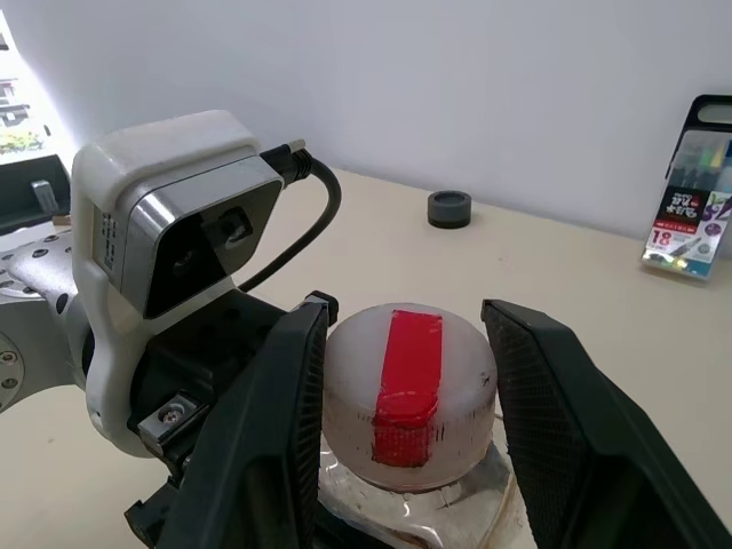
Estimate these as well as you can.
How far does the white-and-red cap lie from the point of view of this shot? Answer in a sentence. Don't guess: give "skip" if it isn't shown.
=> The camera is 0.082m from the white-and-red cap.
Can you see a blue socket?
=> no
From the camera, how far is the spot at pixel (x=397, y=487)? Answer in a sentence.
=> Its depth is about 0.088m.
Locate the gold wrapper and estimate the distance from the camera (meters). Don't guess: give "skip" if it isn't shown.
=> skip
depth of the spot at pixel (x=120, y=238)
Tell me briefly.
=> 0.110m from the camera.
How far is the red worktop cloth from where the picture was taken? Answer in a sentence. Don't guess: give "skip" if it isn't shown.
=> skip
